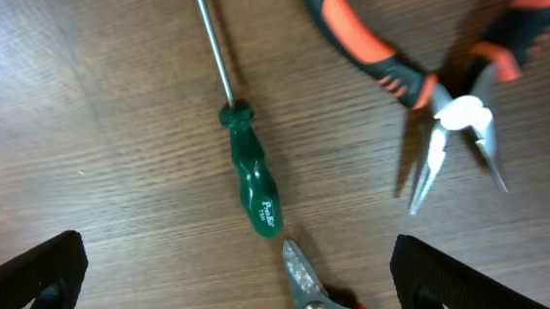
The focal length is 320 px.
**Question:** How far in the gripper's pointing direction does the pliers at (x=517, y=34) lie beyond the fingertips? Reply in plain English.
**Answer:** Along where the gripper points, the separation between its tips and the pliers at (x=517, y=34) is 5.6 cm.

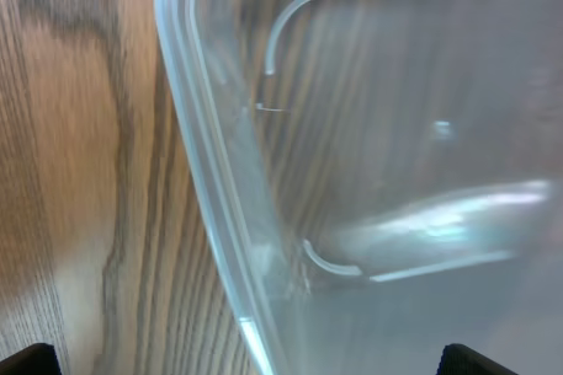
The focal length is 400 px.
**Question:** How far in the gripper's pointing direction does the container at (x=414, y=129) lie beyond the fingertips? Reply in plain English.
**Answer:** Along where the gripper points, the separation between its tips and the container at (x=414, y=129) is 12.3 cm.

